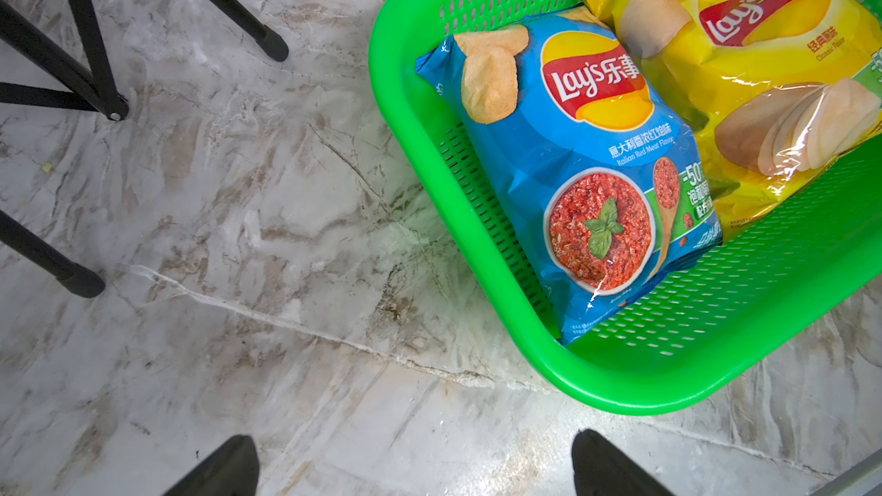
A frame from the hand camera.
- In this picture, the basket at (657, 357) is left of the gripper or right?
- Right.
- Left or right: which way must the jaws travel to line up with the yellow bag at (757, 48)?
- Right.
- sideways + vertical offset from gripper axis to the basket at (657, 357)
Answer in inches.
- 5.1 in to the right, 1.3 in down.
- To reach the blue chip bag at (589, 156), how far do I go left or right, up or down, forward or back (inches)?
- 4.0 in to the right, 2.1 in up, 5.2 in forward.
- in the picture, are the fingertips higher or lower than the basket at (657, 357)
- Lower.
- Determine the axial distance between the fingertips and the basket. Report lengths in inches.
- ~2.8 in.
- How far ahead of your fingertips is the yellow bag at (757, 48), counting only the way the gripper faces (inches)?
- ~6.7 in.
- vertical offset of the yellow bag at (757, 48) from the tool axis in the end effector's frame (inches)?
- 4.2 in up.
